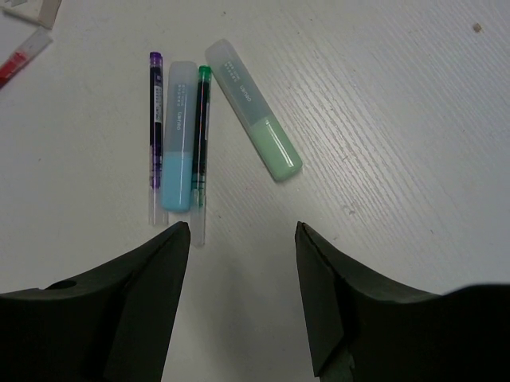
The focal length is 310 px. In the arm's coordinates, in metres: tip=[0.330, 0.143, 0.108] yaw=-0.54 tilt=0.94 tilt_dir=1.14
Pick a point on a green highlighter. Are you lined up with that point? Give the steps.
Green highlighter: pixel (279, 154)
Spot straight below the gripper: (266, 222)
Gap right in the picture: about 0.012 m
Gap up in the picture: about 0.050 m
Picture right, in the arm's axes = (cos(yaw), sin(yaw)) = (cos(-0.54), sin(-0.54)) = (0.858, -0.514)
Picture up, in the arm's axes = (-sin(yaw), cos(yaw)) = (0.514, 0.858)
Move = gap right * picture right + gap up * picture up = 0.012 * (0.858, -0.514) + 0.050 * (0.514, 0.858) = (0.036, 0.037) m
Goal = tip + move = (0.330, 0.143) + (0.036, 0.037) = (0.366, 0.180) m
Length of the move = sqrt(0.036^2 + 0.037^2) = 0.052 m
Lined up (within 0.02 m)? 0.052 >= 0.02, so no
